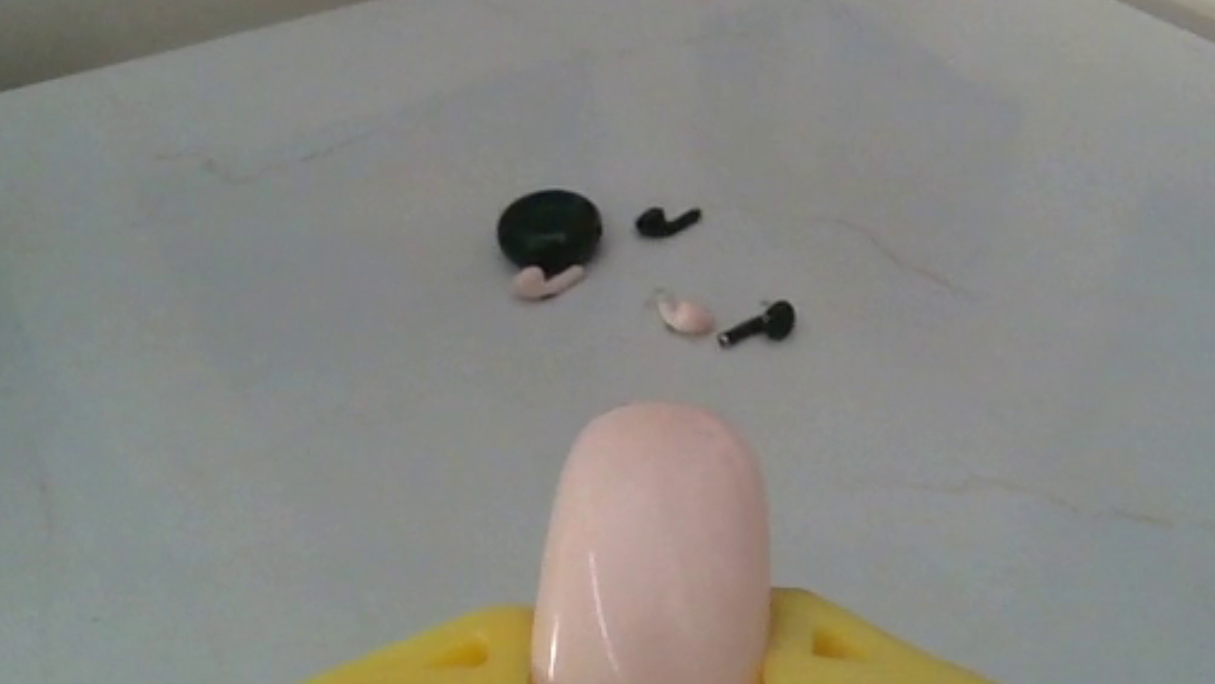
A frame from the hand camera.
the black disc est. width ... 4.8 centimetres
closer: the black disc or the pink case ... the pink case
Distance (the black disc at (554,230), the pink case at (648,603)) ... 35.8 centimetres
